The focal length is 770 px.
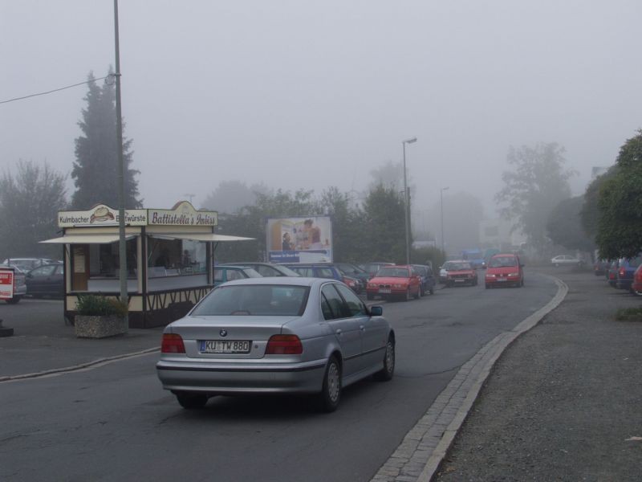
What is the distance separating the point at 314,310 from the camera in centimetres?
875

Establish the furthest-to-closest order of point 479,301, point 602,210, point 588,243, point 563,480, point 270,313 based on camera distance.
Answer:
1. point 588,243
2. point 479,301
3. point 602,210
4. point 270,313
5. point 563,480

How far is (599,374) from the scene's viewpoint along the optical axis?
1070 cm

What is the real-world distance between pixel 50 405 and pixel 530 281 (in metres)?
42.7

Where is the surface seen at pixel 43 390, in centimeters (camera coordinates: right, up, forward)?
(-382, -206, 1057)

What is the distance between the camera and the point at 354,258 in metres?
53.9

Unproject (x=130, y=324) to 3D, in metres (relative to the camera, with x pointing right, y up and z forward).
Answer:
(-5.10, -2.24, 20.56)

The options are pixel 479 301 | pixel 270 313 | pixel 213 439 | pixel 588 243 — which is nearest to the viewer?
pixel 213 439

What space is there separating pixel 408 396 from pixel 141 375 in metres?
4.56

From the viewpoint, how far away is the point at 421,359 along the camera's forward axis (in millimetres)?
13586

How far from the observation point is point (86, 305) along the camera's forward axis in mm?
18281

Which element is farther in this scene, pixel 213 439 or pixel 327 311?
pixel 327 311

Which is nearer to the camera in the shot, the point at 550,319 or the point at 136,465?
the point at 136,465

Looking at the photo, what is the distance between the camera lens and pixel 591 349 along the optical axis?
44.2ft

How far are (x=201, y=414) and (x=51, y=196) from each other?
60.2 meters

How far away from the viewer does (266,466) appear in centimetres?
639

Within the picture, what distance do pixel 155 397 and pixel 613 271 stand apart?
2844 cm

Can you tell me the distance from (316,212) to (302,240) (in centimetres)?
1818

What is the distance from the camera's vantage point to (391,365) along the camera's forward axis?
441 inches

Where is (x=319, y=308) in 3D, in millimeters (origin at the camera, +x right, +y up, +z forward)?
(-14, -783, 8875)

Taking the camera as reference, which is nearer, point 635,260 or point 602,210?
point 602,210

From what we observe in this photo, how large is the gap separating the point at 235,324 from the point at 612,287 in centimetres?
3275

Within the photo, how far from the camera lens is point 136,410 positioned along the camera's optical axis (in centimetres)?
884
